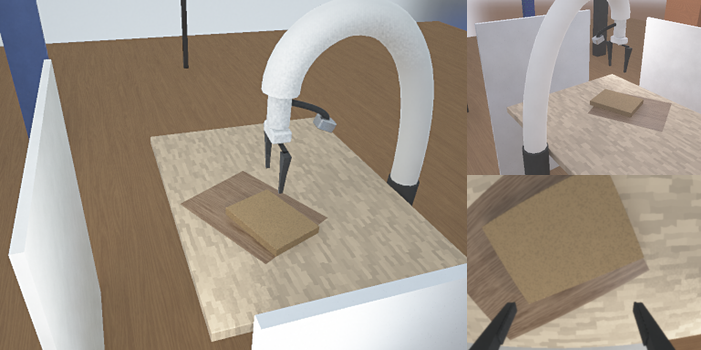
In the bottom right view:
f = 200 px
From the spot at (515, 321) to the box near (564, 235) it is 21 cm.
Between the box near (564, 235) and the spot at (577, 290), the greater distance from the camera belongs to the spot at (577, 290).
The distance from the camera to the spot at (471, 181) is 27 cm.
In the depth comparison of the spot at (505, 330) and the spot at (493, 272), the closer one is the spot at (505, 330).
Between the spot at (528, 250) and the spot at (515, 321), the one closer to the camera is the spot at (528, 250).
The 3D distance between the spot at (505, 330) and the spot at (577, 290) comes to 21 cm.
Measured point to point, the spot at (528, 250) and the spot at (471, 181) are 15 cm apart.
